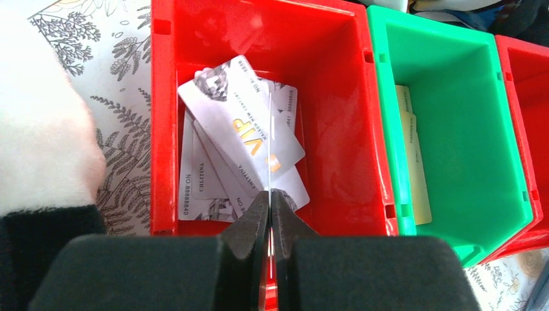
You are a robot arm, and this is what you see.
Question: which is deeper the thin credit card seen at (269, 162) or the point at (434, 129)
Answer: The point at (434, 129) lies farther out.

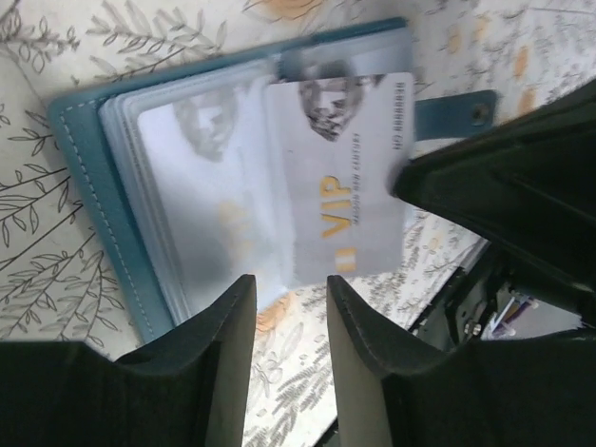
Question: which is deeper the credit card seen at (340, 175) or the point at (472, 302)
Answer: The point at (472, 302) lies farther out.

